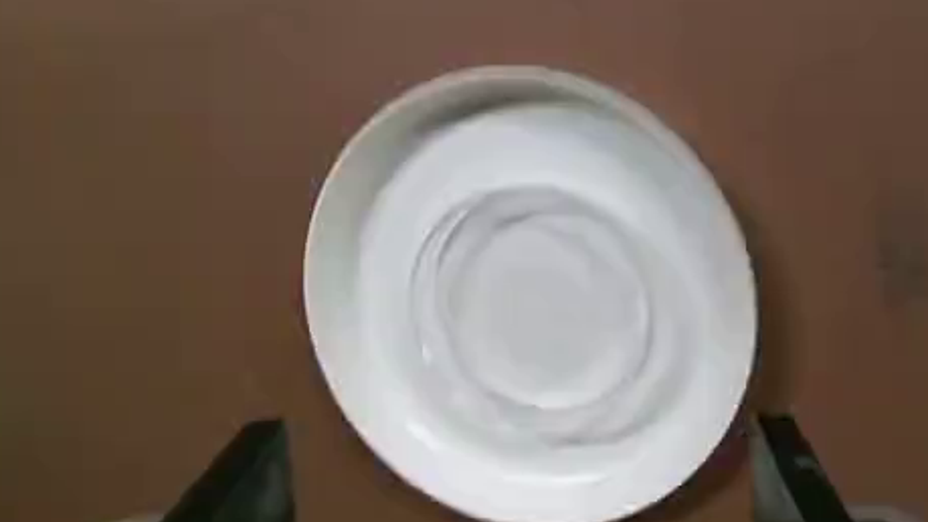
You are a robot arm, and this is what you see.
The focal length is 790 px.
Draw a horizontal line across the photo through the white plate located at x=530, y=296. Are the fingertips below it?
yes
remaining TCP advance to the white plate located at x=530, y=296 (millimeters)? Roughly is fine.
roughly 165 mm
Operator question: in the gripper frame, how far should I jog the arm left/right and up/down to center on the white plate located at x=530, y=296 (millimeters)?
left 9 mm and down 25 mm
